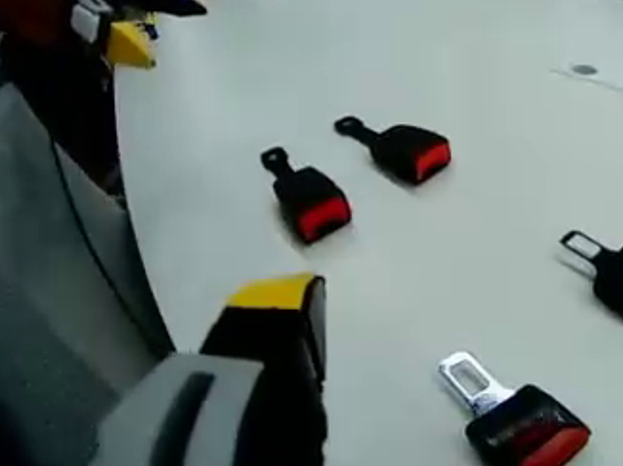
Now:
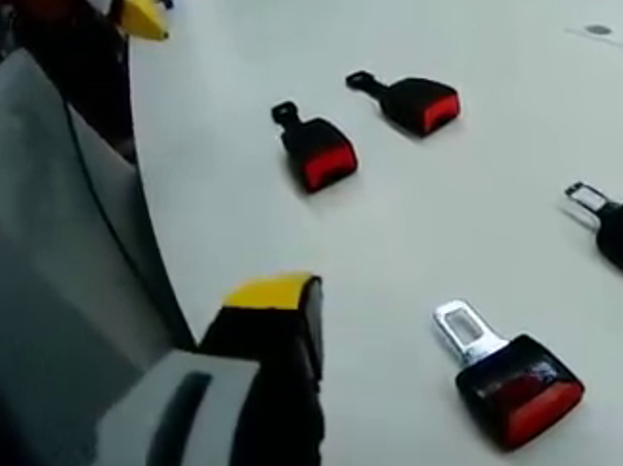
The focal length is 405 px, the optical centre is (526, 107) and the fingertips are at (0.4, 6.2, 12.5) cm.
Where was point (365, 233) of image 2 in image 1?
[364, 285]
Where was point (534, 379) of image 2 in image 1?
[543, 426]
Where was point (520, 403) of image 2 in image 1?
[531, 449]
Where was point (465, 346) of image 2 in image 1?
[472, 397]
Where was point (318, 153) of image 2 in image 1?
[311, 204]
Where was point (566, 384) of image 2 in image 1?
[573, 429]
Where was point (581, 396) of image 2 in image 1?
[588, 439]
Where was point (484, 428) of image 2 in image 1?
out of view
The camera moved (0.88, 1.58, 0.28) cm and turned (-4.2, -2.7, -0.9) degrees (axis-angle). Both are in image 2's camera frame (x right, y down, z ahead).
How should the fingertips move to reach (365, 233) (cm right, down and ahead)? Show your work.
Match in image 1: (364, 285)
Lens distortion: too large to triangulate
Depth by eye ≈ 25.5 cm
Right of the camera ≈ -11.1 cm
Down from the camera ≈ 8.8 cm
Offset = (right, down, depth) - fingertips = (-11.1, 8.8, 25.5) - (0.4, 6.2, 12.5) = (-11.5, 2.6, 13.0) cm
Between the fingers? no
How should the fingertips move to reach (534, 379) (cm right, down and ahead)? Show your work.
Match in image 1: (543, 426)
Lens distortion: large, but it has little effect on this depth
With the camera's turn undone = (543, 426) rotated by (4.2, 2.7, 0.9) degrees = (556, 382)
Disparity in x = 556 - 534 = 22 px
Pixels from centre = 556 - 526 = 30 px
Depth = (focal length * move right - pixels from centre * move ahead) / disparity = (405 * 0.88 - 30 * 0.28) / 22 = (356.4 - 8.4) / 22 = 348 / 22 = 15.8 cm
Right of the camera ≈ 0.3 cm
Down from the camera ≈ 12.7 cm
Offset = (right, down, depth) - fingertips = (0.3, 12.7, 15.8) - (0.4, 6.2, 12.5) = (-0.1, 6.5, 3.3) cm
Between the fingers? no
